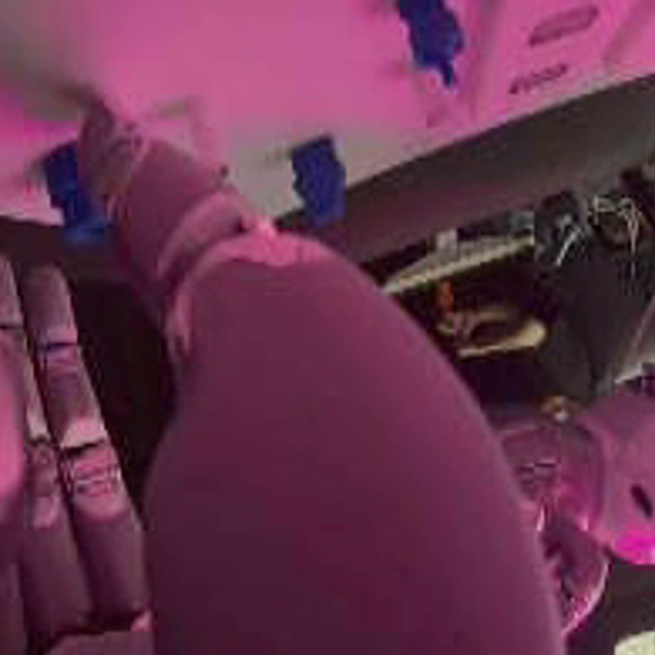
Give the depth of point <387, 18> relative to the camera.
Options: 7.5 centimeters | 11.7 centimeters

11.7 centimeters

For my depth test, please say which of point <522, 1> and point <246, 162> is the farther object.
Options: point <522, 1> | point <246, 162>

point <246, 162>

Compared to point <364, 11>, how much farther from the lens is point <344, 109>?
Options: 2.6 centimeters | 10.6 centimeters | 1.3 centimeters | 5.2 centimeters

5.2 centimeters

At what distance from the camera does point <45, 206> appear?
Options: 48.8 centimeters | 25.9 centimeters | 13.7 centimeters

13.7 centimeters

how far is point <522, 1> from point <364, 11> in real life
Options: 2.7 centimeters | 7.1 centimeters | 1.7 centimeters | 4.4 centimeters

4.4 centimeters

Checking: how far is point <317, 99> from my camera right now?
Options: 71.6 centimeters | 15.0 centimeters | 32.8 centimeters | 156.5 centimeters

15.0 centimeters

